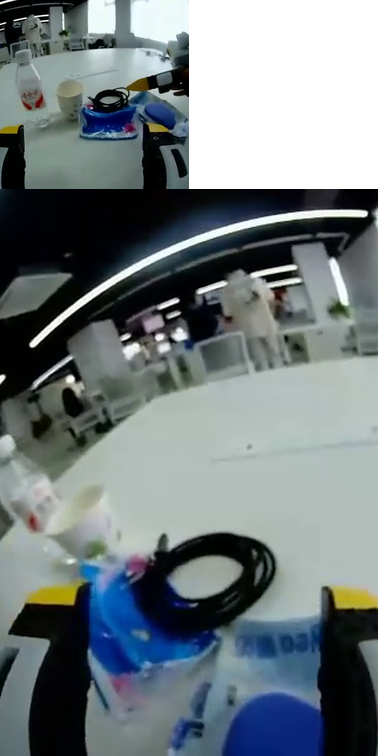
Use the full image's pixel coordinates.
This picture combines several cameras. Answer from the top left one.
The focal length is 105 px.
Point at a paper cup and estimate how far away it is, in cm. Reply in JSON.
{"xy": [70, 99], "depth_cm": 20.8}
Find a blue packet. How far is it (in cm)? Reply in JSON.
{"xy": [107, 123], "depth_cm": 22.1}
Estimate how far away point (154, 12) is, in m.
1.550
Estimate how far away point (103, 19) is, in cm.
317.2
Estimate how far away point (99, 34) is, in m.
3.504
